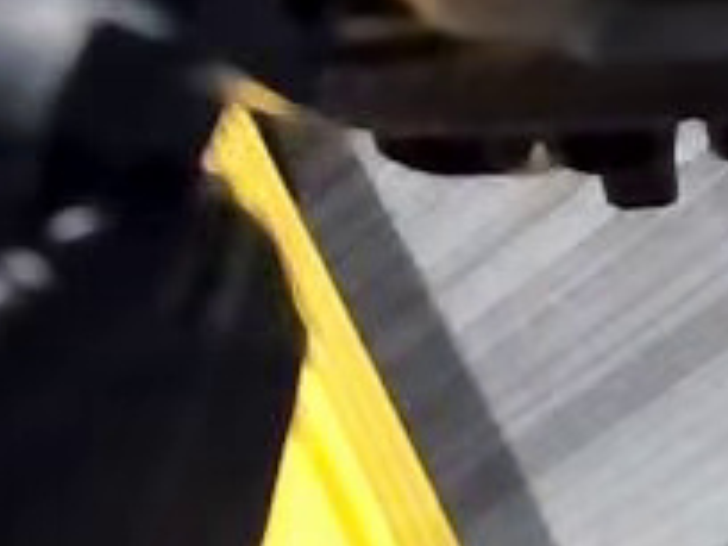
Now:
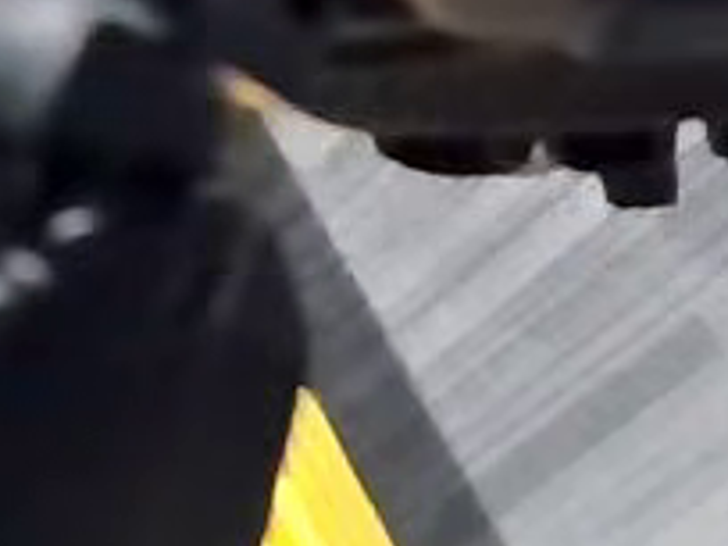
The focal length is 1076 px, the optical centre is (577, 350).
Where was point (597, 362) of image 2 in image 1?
[641, 327]
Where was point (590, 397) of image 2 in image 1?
[632, 363]
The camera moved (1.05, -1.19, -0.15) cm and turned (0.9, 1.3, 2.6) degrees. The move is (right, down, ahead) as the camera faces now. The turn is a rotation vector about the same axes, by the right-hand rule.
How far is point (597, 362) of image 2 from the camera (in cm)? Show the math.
Match in image 1: (641, 327)
Lens distortion: small
With the camera's turn undone = (641, 327) rotated by (-0.9, -1.3, -2.6) degrees = (616, 342)
Disparity in y = 342 - 362 = -20 px
Pixels from centre = 342 - 350 = -8 px
Depth = (focal length × move down - pixels from centre × move ahead) / disparity = (1076 × (-1.19) - (-8) × (-0.15)) / (-20) = (-1280.44 - 1.2) / (-20) = -1281.64 / (-20) = 64.1 cm
